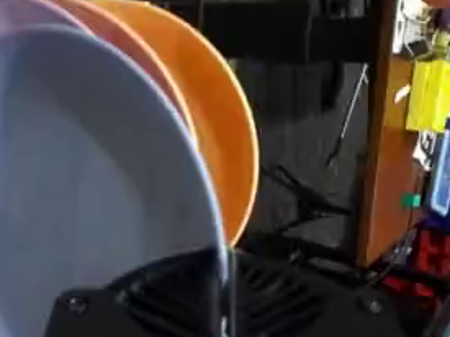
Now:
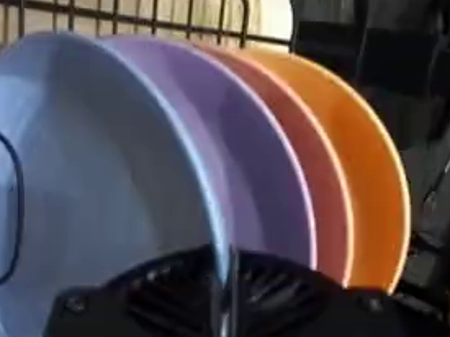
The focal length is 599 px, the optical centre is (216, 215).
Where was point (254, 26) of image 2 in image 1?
out of view
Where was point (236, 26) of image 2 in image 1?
out of view
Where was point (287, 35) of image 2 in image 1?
out of view
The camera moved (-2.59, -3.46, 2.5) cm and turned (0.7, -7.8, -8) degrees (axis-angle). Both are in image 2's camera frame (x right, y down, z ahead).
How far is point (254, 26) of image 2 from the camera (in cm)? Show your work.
Match in image 1: out of view, so can't triangulate
Depth ≈ 42.6 cm
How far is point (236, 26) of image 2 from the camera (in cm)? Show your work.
Match in image 1: out of view, so can't triangulate
Depth ≈ 41.2 cm
